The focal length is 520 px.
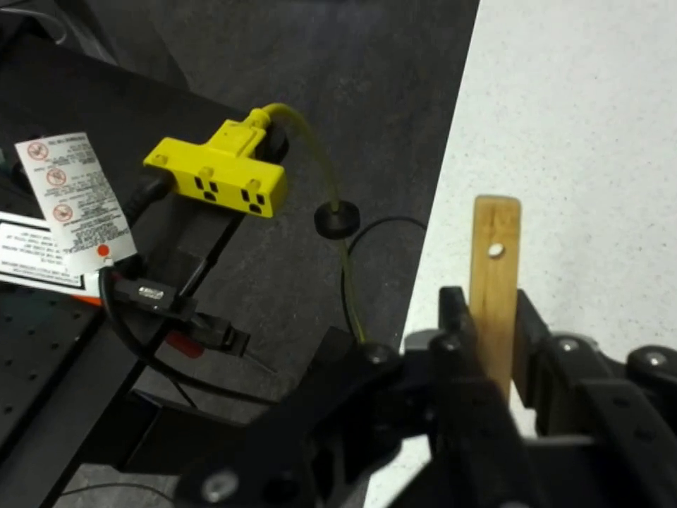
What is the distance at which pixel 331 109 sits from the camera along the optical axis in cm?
156.5

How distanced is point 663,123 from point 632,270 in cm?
13.3

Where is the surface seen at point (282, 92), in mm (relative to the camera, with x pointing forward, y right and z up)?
(1625, -171, 502)

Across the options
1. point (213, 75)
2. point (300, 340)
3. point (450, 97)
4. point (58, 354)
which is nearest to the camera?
point (58, 354)

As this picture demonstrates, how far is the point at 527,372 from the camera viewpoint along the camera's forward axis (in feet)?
0.441

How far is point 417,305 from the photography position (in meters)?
0.371

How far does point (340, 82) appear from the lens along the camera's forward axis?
1.602 m

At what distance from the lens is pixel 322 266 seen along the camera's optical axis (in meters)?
1.328

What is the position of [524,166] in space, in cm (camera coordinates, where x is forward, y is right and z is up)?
(40.3, 14.9, 7.0)

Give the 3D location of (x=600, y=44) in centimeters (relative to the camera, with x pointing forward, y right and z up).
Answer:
(43.7, 23.0, 18.5)

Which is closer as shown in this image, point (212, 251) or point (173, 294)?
point (173, 294)

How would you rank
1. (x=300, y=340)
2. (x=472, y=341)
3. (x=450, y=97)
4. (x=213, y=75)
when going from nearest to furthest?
(x=472, y=341) → (x=300, y=340) → (x=450, y=97) → (x=213, y=75)

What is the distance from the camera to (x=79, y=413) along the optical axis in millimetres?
379

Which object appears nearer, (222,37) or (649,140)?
(649,140)

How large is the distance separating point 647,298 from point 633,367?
274mm

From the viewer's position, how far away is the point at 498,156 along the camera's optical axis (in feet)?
1.348

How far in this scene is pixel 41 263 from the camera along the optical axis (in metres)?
0.375

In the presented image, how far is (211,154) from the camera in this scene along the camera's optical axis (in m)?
0.410

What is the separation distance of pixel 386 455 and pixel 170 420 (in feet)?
1.852

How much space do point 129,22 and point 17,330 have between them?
43.13 inches

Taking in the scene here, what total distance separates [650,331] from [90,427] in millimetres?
389

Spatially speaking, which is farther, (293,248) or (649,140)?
(293,248)
